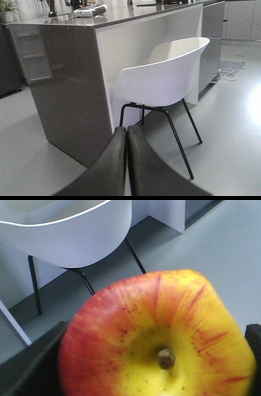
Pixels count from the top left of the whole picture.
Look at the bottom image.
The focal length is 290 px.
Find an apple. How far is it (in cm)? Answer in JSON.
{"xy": [157, 344], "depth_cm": 10.5}
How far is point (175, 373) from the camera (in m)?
0.103
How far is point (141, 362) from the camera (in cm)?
10.2
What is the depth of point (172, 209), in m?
1.873
